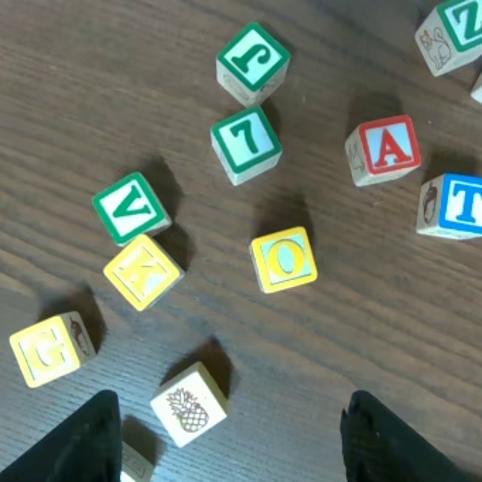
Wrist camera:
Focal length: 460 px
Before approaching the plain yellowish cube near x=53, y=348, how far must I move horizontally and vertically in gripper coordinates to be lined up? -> Left: 9.1 cm / down: 7.7 cm.
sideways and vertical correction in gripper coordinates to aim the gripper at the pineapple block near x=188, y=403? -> Left: 2.0 cm / down: 10.2 cm.
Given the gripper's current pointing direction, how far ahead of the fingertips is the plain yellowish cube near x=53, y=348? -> 12.3 cm.
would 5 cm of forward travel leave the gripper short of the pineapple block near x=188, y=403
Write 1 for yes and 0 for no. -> 1
